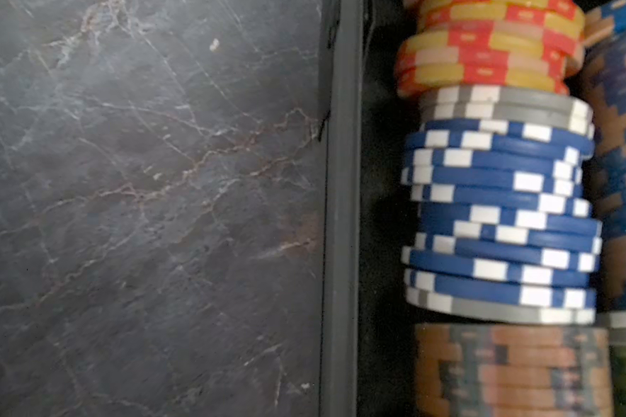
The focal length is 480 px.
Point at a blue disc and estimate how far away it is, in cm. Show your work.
Position in the image: (511, 294)
Edges: (405, 281), (594, 302)
Apparent span = sqrt((594 - 405)^2 + (302 - 281)^2) = 190 px
True span: about 3.6 cm
Depth = focal length * true span / apparent span = 480 * 3.6 / 190 = 9.1 cm
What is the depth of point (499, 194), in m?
0.091
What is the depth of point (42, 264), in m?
0.129
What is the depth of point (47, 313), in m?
0.126
